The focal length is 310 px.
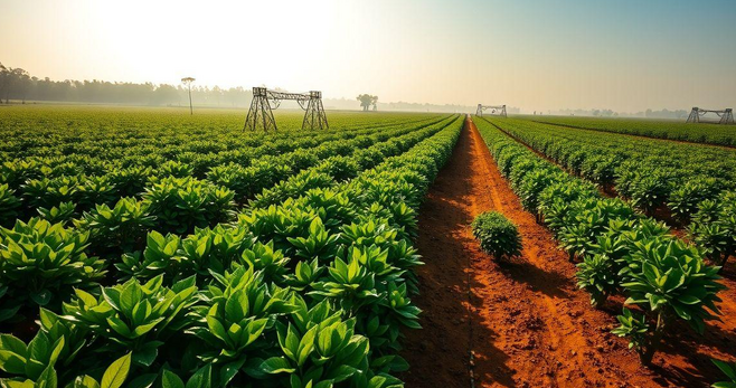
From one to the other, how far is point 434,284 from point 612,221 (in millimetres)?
3384

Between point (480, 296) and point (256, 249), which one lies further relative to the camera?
point (480, 296)

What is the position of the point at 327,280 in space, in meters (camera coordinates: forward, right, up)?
(3.12, -0.41, -0.86)

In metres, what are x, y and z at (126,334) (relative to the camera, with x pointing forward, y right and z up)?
(2.01, -1.56, -0.91)

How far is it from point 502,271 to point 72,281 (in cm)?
735

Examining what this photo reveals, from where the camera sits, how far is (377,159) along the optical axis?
14807 millimetres

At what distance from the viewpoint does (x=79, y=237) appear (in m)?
3.34

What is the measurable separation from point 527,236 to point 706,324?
4172 mm

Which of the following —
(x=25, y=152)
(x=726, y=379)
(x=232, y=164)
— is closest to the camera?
(x=726, y=379)

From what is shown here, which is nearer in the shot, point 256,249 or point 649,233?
point 256,249

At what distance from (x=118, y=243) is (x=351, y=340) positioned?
4447 millimetres

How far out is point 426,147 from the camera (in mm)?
16331

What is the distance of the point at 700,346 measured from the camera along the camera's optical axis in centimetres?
482

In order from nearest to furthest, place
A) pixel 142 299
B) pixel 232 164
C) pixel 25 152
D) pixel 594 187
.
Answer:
pixel 142 299
pixel 594 187
pixel 232 164
pixel 25 152

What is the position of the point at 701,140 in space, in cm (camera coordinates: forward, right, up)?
(4068, 4345, 701)

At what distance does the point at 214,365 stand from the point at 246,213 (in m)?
3.98

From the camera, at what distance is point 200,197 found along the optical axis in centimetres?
560

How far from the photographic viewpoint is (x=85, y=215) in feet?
15.1

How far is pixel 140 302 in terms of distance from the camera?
6.88 feet

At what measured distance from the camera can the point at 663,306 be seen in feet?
13.0

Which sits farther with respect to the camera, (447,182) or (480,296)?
(447,182)

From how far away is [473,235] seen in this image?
29.6ft

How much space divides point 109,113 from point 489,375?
85.9m
